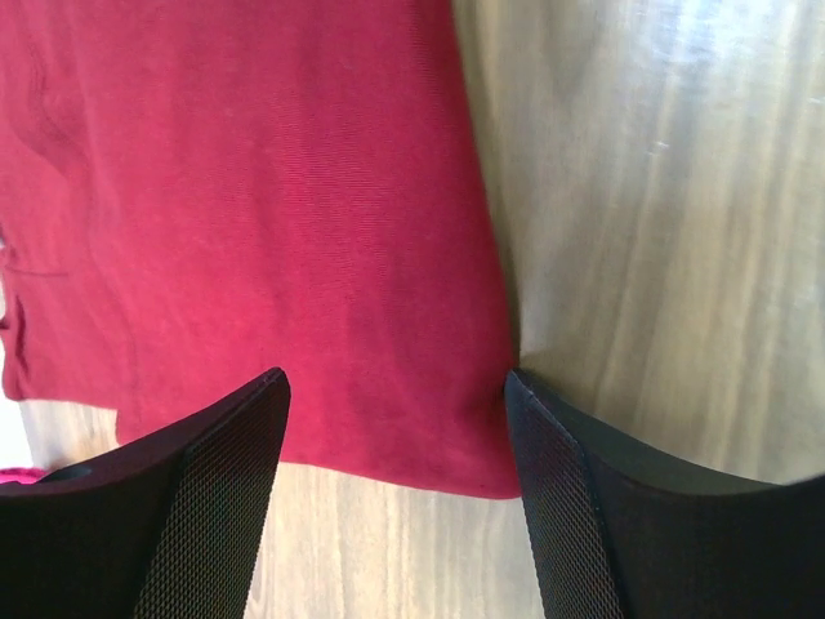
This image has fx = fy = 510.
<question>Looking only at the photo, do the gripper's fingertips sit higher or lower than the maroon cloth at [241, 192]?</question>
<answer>Lower.</answer>
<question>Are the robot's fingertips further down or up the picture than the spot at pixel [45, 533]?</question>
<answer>Up.</answer>
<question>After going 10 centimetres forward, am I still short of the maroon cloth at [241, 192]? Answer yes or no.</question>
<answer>No.</answer>
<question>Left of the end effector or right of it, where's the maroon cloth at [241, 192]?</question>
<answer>Left.</answer>
